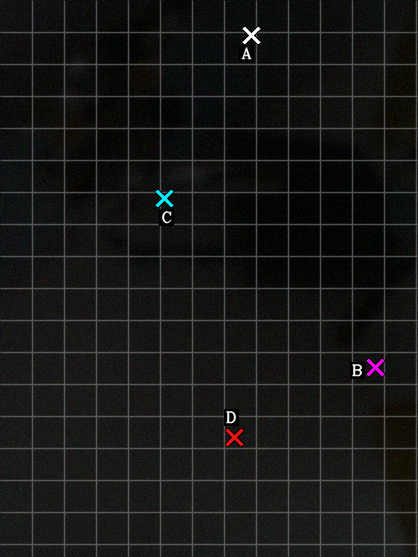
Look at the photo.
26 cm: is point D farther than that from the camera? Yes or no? No
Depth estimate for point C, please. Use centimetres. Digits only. 12
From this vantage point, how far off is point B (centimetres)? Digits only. 11
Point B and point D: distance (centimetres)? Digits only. 3
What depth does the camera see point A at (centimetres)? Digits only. 7
